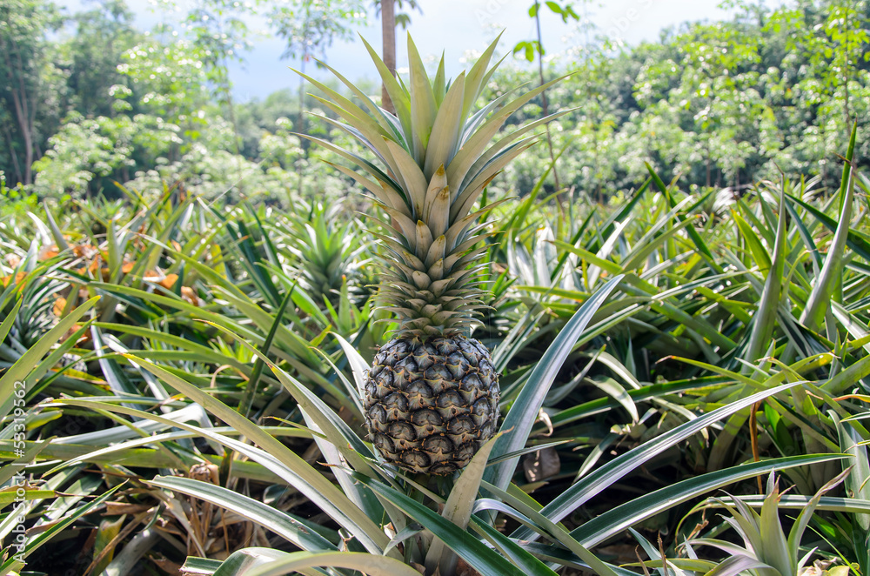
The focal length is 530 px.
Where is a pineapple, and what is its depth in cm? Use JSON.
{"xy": [429, 255], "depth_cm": 47.2}
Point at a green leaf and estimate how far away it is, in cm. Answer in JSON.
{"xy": [639, 458], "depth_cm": 43.7}
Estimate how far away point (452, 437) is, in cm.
45.9
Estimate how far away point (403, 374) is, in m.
0.465
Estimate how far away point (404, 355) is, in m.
0.477
